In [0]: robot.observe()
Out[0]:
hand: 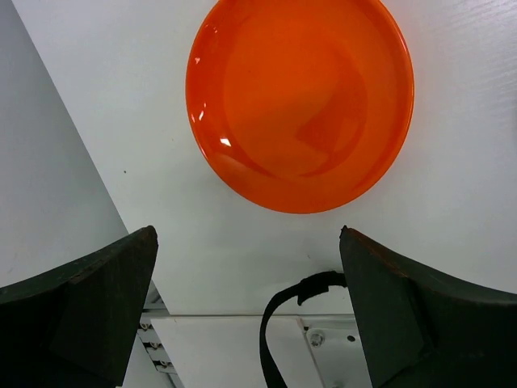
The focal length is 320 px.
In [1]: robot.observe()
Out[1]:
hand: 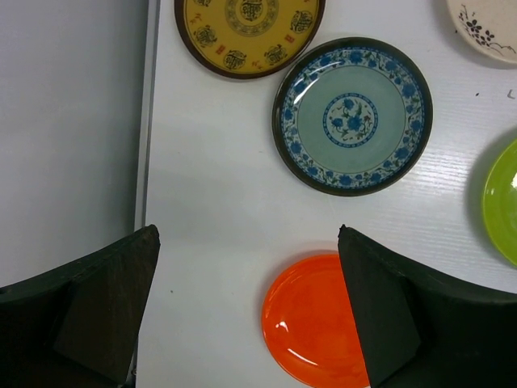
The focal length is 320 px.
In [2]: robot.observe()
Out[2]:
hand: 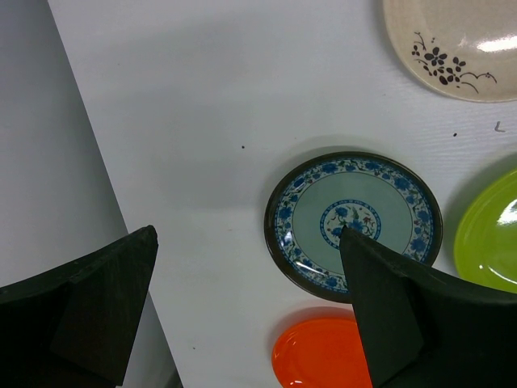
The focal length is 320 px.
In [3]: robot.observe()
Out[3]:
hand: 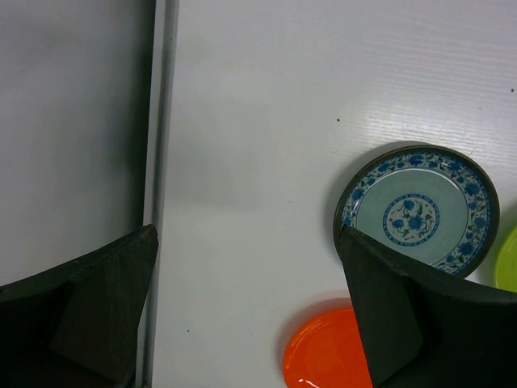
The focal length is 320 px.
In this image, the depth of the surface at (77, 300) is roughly 8.5 cm.
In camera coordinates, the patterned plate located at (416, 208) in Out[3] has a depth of 30.3 cm.
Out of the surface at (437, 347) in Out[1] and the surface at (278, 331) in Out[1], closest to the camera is the surface at (437, 347) in Out[1].
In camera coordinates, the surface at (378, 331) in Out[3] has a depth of 10.3 cm.
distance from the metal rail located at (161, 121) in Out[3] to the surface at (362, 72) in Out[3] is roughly 19.5 cm
